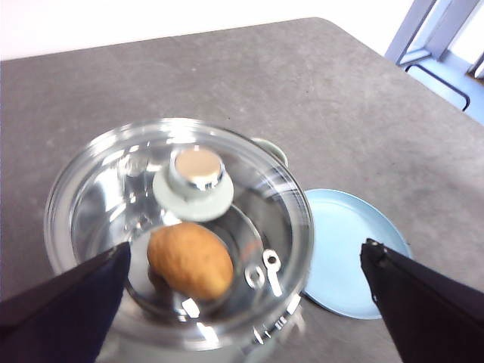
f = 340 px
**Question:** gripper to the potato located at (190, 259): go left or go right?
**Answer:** Left

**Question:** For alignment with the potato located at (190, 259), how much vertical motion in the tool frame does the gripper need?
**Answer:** 11.2 centimetres down

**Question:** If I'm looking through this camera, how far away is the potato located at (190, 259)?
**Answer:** 32.7 centimetres

